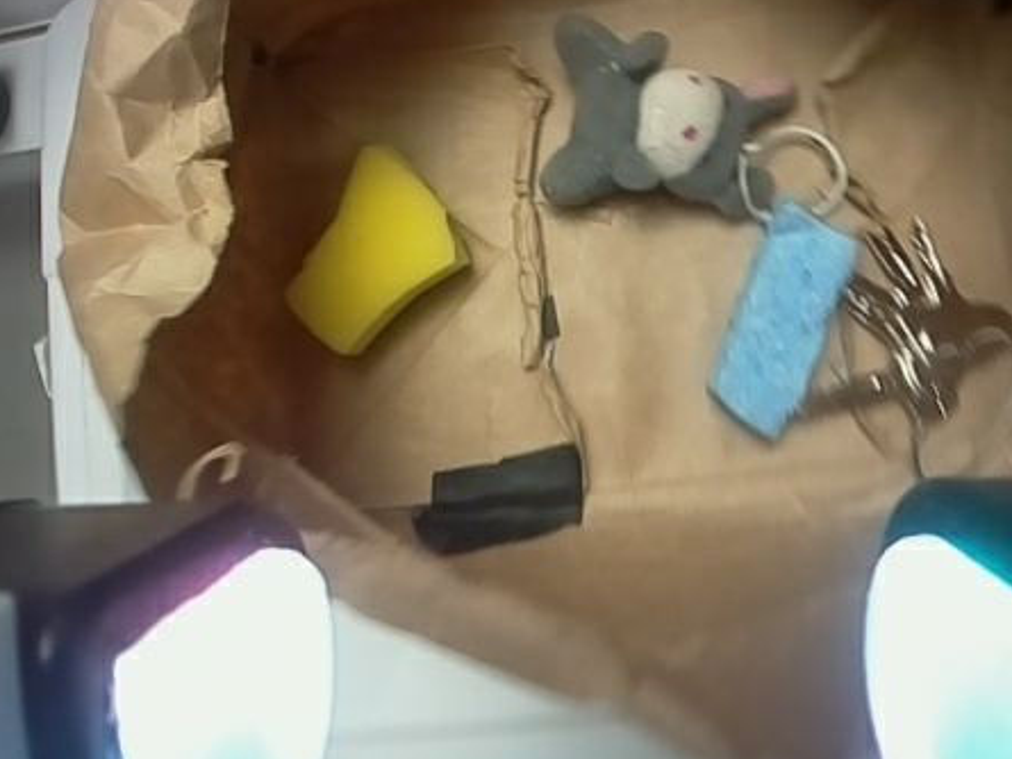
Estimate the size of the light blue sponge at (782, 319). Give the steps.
Physical size ≈ 6.7 cm
Opposite edges: (743, 421), (821, 220)
Apparent size = sqrt((821 - 743)^2 + (421 - 220)^2) = 216 px
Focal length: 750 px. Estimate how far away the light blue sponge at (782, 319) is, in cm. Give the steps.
Depth = focal length * physical size / apparent size = 750 * 6.7 / 216 = 23.3 cm
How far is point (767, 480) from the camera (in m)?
0.246
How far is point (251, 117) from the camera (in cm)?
26.1
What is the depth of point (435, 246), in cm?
23.2
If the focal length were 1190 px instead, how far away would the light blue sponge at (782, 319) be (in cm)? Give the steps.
Depth = focal length * physical size / apparent size = 1190 * 6.7 / 216 = 36.9 cm
